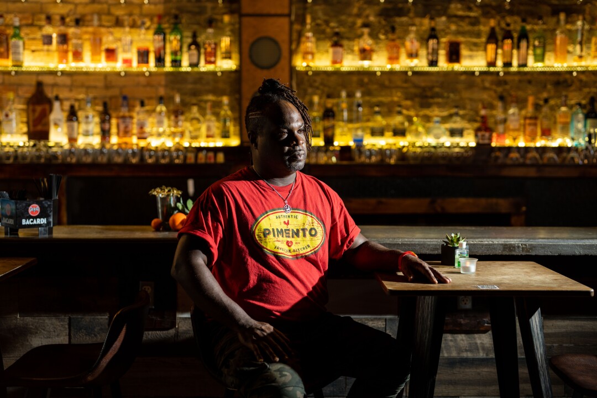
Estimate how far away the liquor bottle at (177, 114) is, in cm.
462.9
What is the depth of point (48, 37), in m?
4.648
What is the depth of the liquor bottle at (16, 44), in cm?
457.0
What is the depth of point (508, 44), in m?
4.586
